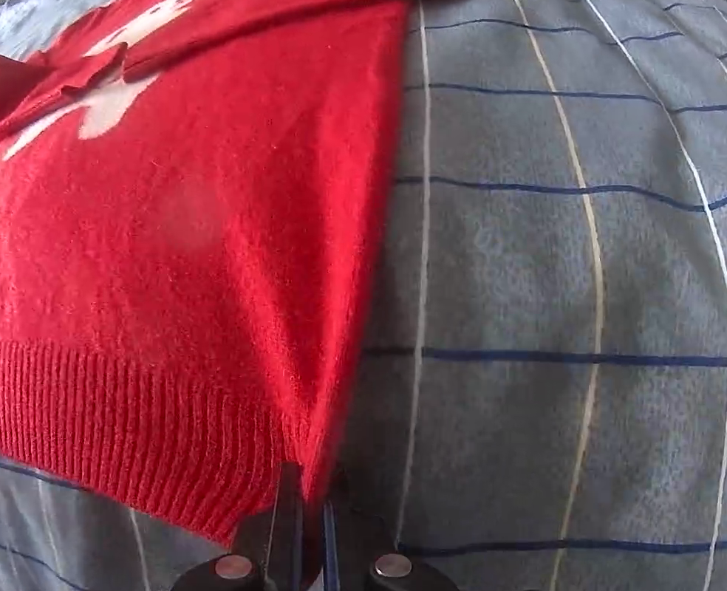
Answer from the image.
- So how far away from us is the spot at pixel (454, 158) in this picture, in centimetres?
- 13.6 centimeters.
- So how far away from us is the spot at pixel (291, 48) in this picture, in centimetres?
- 18.3 centimeters.
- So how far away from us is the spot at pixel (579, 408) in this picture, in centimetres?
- 10.1 centimeters.
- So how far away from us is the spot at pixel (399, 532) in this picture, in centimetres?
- 10.3 centimeters.
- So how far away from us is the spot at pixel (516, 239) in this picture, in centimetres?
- 11.9 centimeters.
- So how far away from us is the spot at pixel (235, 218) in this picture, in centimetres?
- 13.4 centimeters.
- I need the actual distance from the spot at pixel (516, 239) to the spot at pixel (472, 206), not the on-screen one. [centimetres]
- It comes to 1.6 centimeters.
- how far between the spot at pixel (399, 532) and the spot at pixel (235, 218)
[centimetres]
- About 10.2 centimeters apart.
